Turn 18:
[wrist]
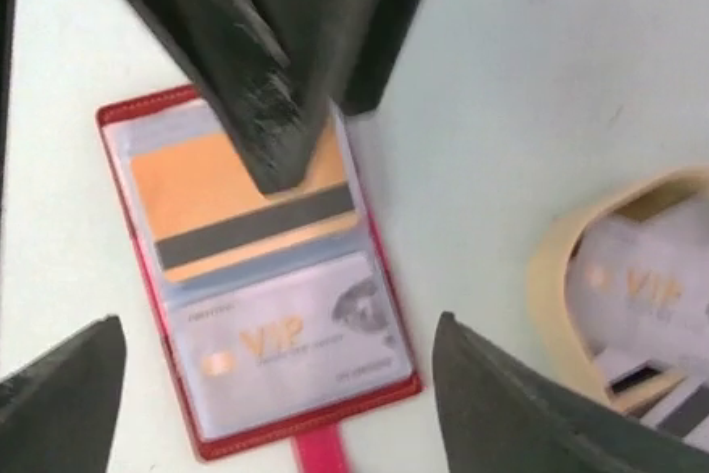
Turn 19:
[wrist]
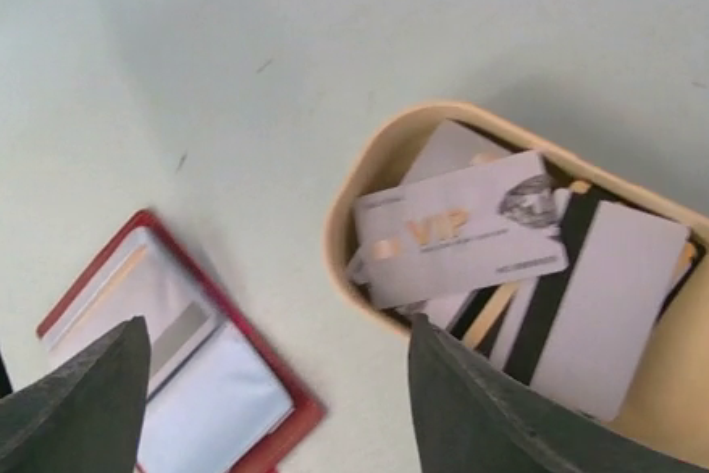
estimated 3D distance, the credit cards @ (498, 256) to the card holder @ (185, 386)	17.7 cm
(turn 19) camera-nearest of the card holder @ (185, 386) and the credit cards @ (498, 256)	The credit cards
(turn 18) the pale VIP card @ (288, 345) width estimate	5.7 cm
